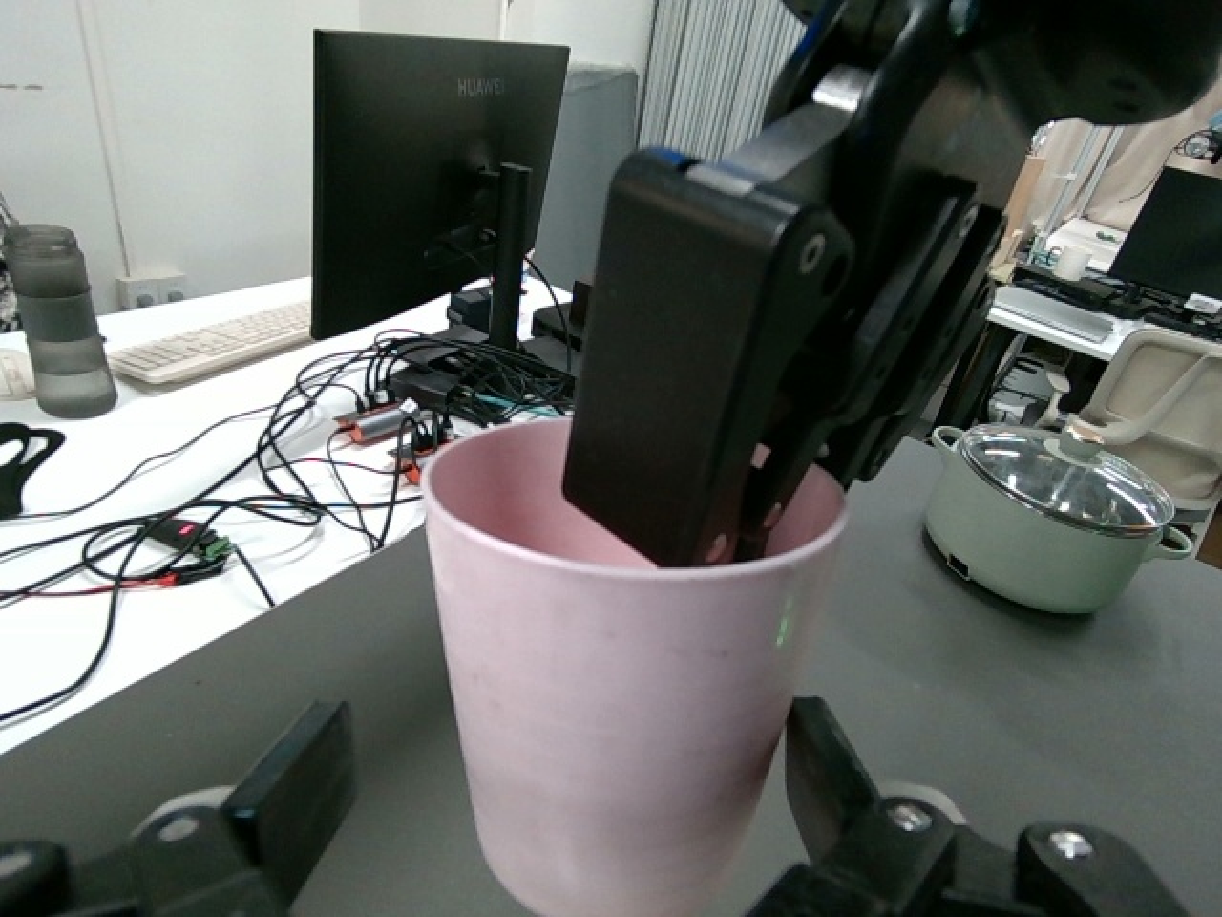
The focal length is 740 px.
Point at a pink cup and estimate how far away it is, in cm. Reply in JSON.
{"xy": [621, 686], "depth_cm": 12.0}
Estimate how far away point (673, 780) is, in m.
0.131
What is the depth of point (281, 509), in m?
0.804
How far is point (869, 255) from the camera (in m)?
0.136
